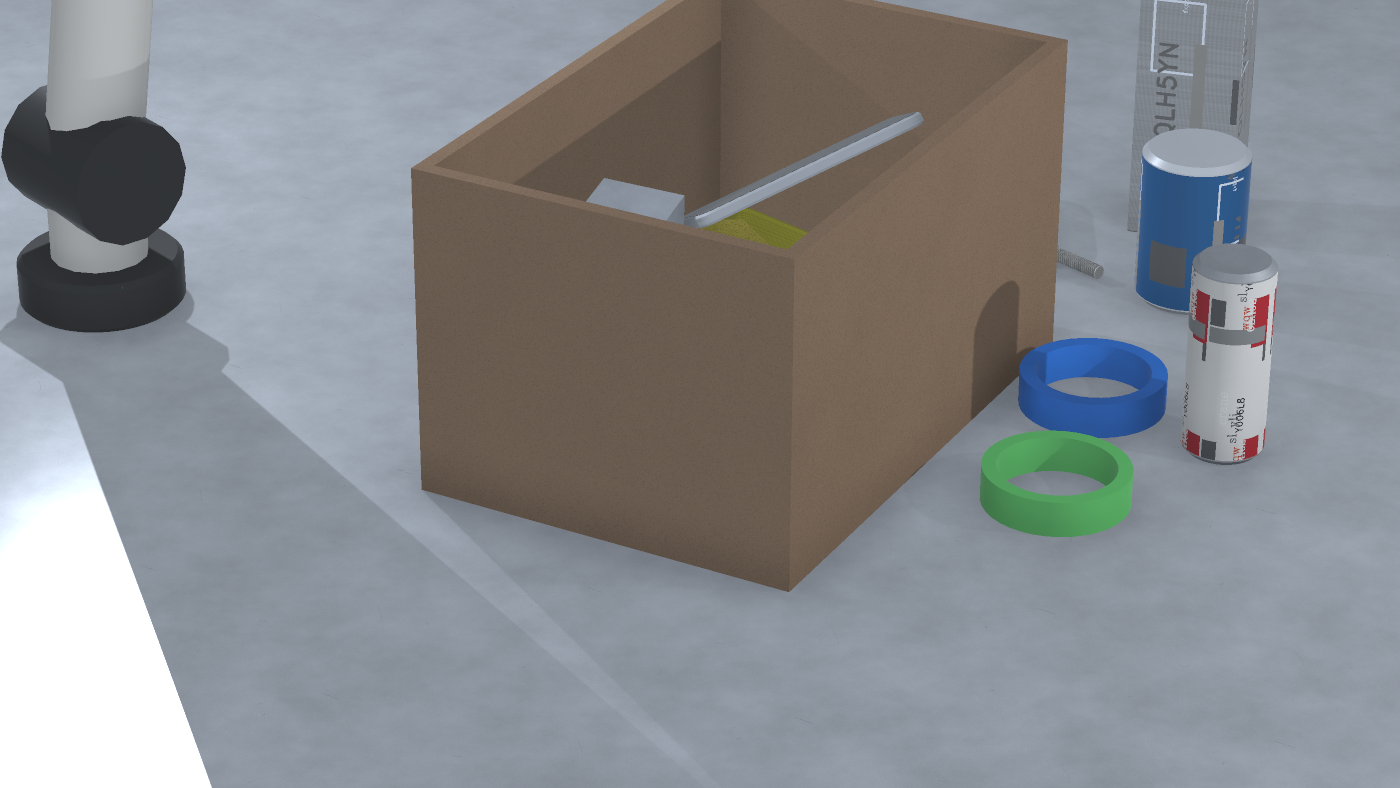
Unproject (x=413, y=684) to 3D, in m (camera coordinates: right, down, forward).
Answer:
(-0.164, 0.167, 2.254)

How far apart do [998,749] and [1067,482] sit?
1.043ft

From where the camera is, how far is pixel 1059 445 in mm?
2476

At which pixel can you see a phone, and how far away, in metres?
(802, 170), 2.442 metres

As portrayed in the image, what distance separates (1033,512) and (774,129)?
15.68 inches

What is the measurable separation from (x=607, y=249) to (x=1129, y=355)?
436mm

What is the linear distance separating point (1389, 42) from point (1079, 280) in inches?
20.53

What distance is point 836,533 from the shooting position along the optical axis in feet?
7.848

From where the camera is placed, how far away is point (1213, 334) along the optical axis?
2.450 meters

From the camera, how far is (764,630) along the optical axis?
230.9 centimetres

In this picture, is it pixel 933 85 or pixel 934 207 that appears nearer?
pixel 934 207

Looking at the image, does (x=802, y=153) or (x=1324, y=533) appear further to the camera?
(x=802, y=153)

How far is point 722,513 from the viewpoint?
234.9 centimetres

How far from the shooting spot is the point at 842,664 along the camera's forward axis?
7.466 feet

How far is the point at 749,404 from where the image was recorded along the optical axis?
2.306 meters

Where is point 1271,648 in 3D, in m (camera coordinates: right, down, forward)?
(0.333, 0.148, 2.293)

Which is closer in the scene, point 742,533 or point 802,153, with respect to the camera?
point 742,533

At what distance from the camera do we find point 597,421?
236.8 cm
